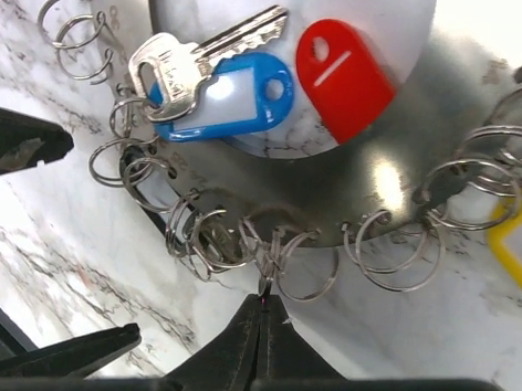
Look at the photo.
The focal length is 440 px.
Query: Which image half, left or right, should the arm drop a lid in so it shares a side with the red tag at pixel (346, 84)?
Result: Right
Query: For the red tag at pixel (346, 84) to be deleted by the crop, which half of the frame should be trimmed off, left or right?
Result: Right
